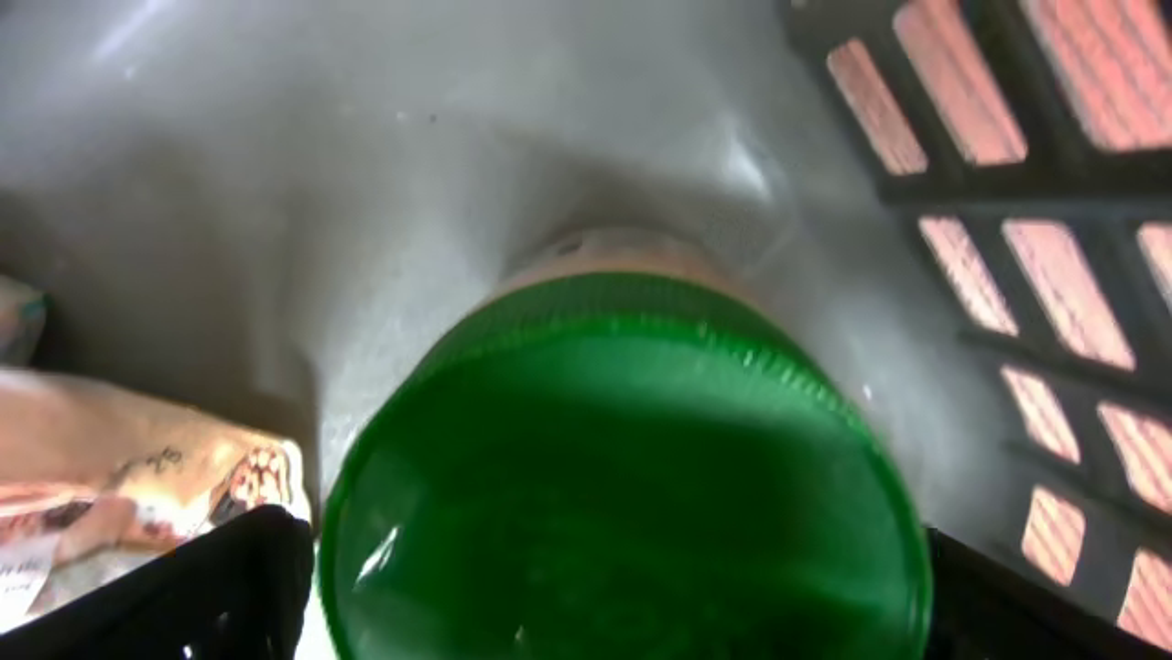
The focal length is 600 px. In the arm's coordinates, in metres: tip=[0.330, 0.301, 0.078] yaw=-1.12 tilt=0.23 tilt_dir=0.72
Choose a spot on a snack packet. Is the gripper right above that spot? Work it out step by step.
Snack packet: pixel (110, 479)
Where the gripper would land: (597, 417)
Error right in the picture ≈ -0.094 m
Error up in the picture ≈ -0.001 m
Picture right, in the arm's axes = (cos(yaw), sin(yaw)) = (cos(-1.12), sin(-1.12)) = (0.436, -0.900)
Picture up, in the arm's axes = (-sin(yaw), cos(yaw)) = (0.900, 0.436)
Move = error right × picture right + error up × picture up = -0.094 × (0.436, -0.900) + (-0.001) × (0.900, 0.436) = (-0.042, 0.084) m
Goal = tip + move = (0.330, 0.301) + (-0.042, 0.084) = (0.288, 0.385) m
Length of the move = √((-0.042)² + 0.084²) = 0.094 m
Lined up (within 0.02 m)? 0.094 ≥ 0.02, so no
